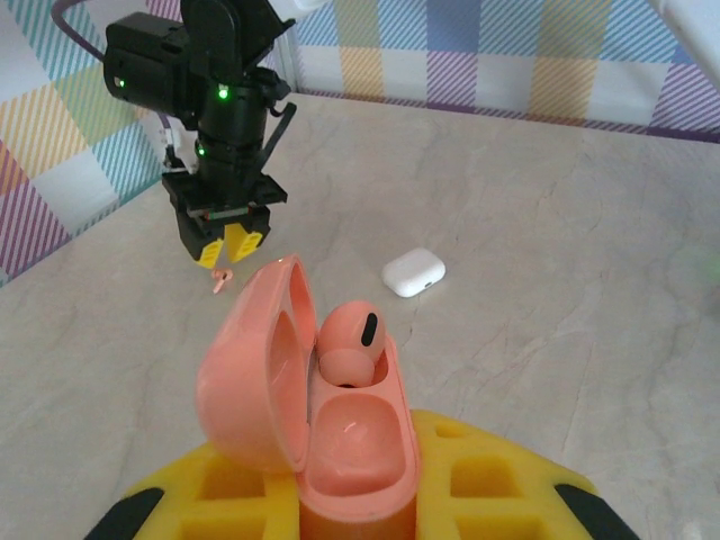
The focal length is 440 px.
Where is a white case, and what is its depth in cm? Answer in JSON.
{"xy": [413, 272], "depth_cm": 42.7}
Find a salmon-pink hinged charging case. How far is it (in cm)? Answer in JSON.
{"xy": [353, 458], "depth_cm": 7.4}
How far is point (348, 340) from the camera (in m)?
0.094
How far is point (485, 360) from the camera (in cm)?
36.9
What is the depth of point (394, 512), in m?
0.061
